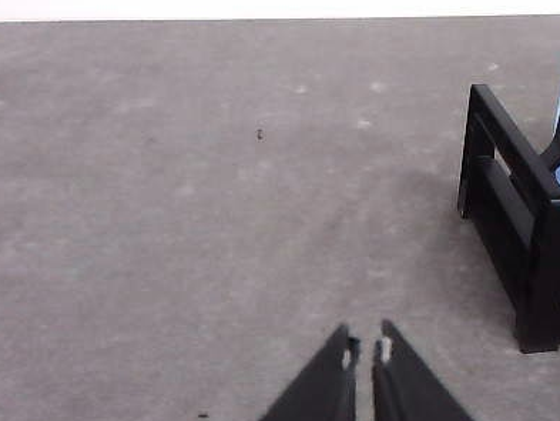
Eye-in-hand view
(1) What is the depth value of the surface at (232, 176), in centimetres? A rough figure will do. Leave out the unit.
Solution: 43
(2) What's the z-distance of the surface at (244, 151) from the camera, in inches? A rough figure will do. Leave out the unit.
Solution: 18
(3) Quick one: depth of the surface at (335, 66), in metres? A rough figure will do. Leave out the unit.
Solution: 0.58
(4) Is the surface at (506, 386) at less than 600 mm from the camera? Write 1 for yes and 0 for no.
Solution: 1
